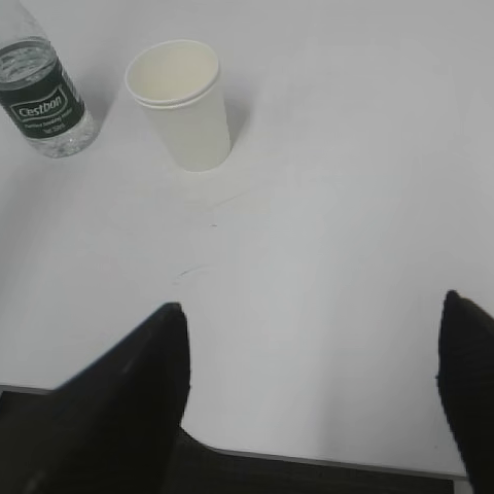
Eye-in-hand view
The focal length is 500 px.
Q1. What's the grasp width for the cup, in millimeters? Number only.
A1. 61

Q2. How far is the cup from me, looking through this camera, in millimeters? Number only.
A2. 408

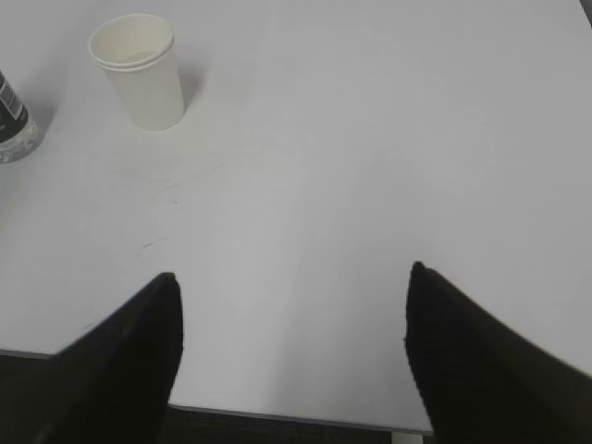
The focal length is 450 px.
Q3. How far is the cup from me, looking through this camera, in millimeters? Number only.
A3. 422

